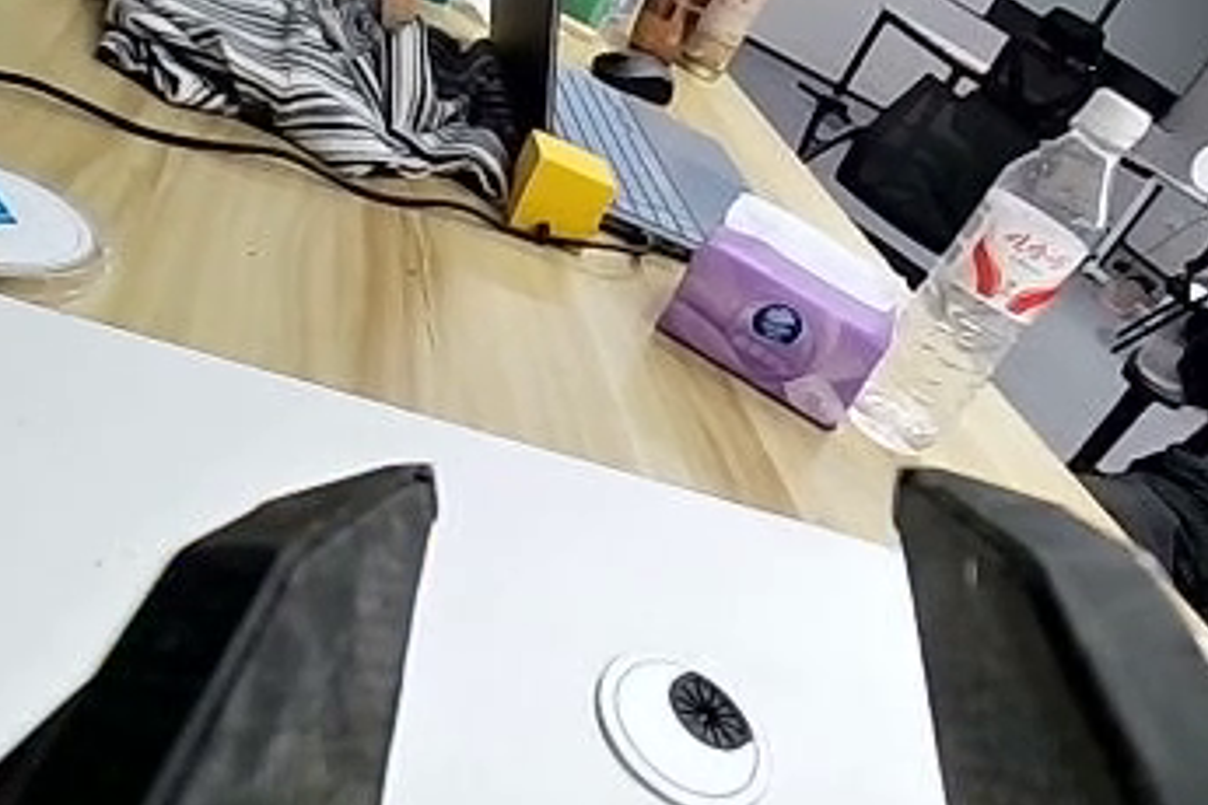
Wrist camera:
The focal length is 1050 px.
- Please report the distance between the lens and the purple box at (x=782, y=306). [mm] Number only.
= 592
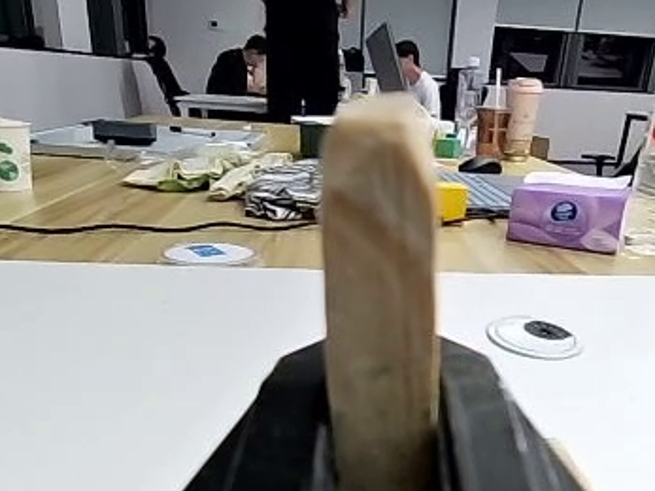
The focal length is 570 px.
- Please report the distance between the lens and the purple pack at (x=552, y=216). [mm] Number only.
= 595
